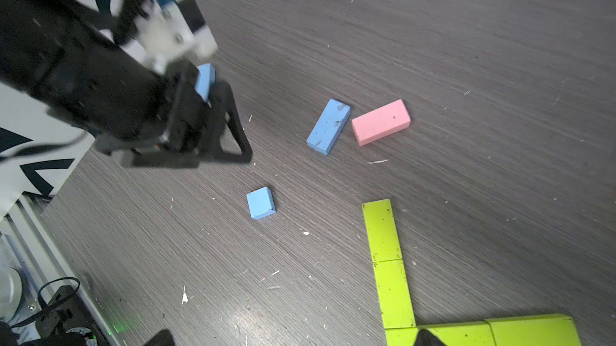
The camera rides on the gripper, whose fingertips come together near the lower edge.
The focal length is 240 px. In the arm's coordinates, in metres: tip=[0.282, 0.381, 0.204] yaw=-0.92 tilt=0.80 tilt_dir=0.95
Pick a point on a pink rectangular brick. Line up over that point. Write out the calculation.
Pink rectangular brick: pixel (380, 122)
Where the gripper would land: (349, 301)
Offset right in the image ≈ 0.046 m
Offset up in the image ≈ 0.185 m
Image right, in the arm's axes = (cos(yaw), sin(yaw)) = (cos(-0.92), sin(-0.92)) = (0.606, -0.796)
Image up, in the arm's axes = (-sin(yaw), cos(yaw)) = (0.796, 0.606)
Move = offset right * image right + offset up * image up = 0.046 * (0.606, -0.796) + 0.185 * (0.796, 0.606) = (0.175, 0.075) m
Goal = tip + move = (0.282, 0.381) + (0.175, 0.075) = (0.457, 0.456) m
Distance to move = sqrt(0.175^2 + 0.075^2) = 0.190 m
Lined up already (within 0.02 m)? 0.190 >= 0.02, so no
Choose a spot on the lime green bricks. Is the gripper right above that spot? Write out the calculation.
Lime green bricks: pixel (389, 265)
Where the gripper would land: (349, 301)
Offset right in the image ≈ 0.043 m
Offset up in the image ≈ 0.035 m
Image right, in the arm's axes = (cos(yaw), sin(yaw)) = (cos(-0.92), sin(-0.92)) = (0.606, -0.796)
Image up, in the arm's axes = (-sin(yaw), cos(yaw)) = (0.796, 0.606)
Move = offset right * image right + offset up * image up = 0.043 * (0.606, -0.796) + 0.035 * (0.796, 0.606) = (0.054, -0.013) m
Goal = tip + move = (0.282, 0.381) + (0.054, -0.013) = (0.336, 0.368) m
Distance to move = sqrt(0.054^2 + (-0.013)^2) = 0.056 m
Lined up (within 0.02 m)? 0.056 >= 0.02, so no
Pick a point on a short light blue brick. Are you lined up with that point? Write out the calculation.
Short light blue brick: pixel (328, 127)
Where the gripper would land: (349, 301)
Offset right in the image ≈ -0.016 m
Offset up in the image ≈ 0.189 m
Image right, in the arm's axes = (cos(yaw), sin(yaw)) = (cos(-0.92), sin(-0.92)) = (0.606, -0.796)
Image up, in the arm's axes = (-sin(yaw), cos(yaw)) = (0.796, 0.606)
Move = offset right * image right + offset up * image up = -0.016 * (0.606, -0.796) + 0.189 * (0.796, 0.606) = (0.141, 0.127) m
Goal = tip + move = (0.282, 0.381) + (0.141, 0.127) = (0.423, 0.508) m
Distance to move = sqrt(0.141^2 + 0.127^2) = 0.190 m
Lined up (within 0.02 m)? 0.190 >= 0.02, so no
